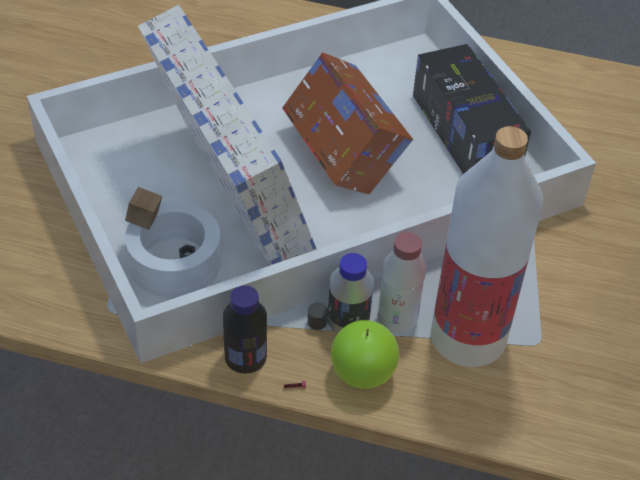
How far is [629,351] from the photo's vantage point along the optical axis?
132.1 centimetres

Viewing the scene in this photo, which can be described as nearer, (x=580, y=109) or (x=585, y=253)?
(x=585, y=253)

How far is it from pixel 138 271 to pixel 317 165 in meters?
0.30

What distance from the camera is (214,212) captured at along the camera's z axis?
4.723 feet

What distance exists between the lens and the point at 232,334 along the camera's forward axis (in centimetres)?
123.3

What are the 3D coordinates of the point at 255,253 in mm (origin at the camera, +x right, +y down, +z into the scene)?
(-78, 16, 1396)

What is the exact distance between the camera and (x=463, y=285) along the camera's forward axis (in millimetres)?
1204

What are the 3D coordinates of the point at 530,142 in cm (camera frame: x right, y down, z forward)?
(27.8, -12.9, 152.2)

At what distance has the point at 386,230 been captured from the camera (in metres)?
1.33

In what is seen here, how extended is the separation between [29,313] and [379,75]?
23.89 inches

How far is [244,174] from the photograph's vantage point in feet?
3.99

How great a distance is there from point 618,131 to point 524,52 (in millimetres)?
198

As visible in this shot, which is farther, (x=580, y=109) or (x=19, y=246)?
(x=580, y=109)

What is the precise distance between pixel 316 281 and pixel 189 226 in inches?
6.94

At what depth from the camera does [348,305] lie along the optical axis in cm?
127.8

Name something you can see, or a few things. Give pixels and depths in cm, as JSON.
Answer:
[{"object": "box", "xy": [346, 124], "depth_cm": 142.8}]

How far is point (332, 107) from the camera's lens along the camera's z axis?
1451 mm

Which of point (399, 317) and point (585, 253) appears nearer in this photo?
point (399, 317)
